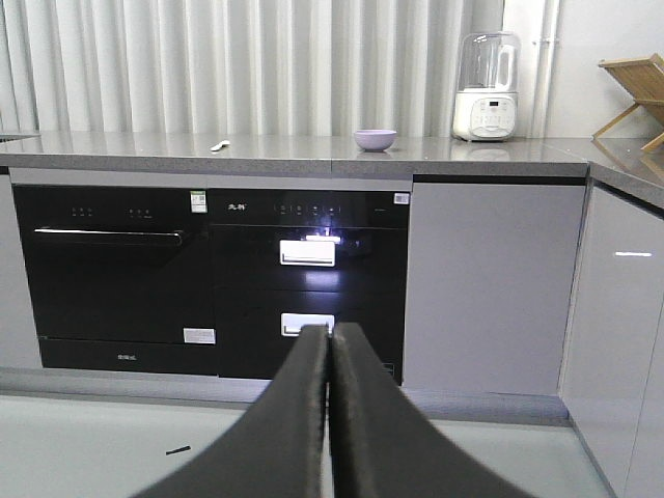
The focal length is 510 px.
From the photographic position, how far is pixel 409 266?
147.9 cm

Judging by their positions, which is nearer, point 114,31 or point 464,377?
point 464,377

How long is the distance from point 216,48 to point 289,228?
92.1cm

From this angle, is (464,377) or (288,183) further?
(464,377)

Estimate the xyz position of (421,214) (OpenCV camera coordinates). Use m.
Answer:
(0.251, -0.050, 1.436)

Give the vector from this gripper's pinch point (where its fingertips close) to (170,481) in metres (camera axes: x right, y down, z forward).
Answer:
(-0.020, 0.000, -0.057)

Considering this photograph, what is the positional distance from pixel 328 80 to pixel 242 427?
1960 mm

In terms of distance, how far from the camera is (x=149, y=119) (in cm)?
210.4

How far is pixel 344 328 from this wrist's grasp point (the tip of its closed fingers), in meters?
0.008

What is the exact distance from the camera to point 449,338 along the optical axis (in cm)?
153.4

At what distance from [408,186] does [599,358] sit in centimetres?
65.2

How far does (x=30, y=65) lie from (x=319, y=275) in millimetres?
1492

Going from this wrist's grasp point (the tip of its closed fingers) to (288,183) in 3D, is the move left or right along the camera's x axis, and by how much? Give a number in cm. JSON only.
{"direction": "left", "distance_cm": 12.0}

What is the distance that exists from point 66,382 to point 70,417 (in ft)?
0.447

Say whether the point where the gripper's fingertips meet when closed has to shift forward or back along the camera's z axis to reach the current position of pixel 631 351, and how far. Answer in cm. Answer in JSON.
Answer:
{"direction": "forward", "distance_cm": 103.9}

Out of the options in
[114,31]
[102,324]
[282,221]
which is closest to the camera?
[282,221]

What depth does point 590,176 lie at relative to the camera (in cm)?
135.3

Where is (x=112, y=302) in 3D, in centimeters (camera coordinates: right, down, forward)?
(-68.1, 21.9, 161.0)

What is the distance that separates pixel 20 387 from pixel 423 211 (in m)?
1.477

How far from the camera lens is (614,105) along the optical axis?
1.885 m

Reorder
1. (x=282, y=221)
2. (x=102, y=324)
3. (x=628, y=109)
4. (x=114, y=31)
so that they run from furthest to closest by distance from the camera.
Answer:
(x=114, y=31) > (x=628, y=109) > (x=102, y=324) > (x=282, y=221)

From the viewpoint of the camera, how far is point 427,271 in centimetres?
148.0

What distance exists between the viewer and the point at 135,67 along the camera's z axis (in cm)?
202.6

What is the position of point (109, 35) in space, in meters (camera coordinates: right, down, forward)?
(-0.866, -0.766, 2.023)

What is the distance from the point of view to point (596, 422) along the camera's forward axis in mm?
1345

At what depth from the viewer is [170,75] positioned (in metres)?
2.027

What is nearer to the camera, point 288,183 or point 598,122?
point 288,183
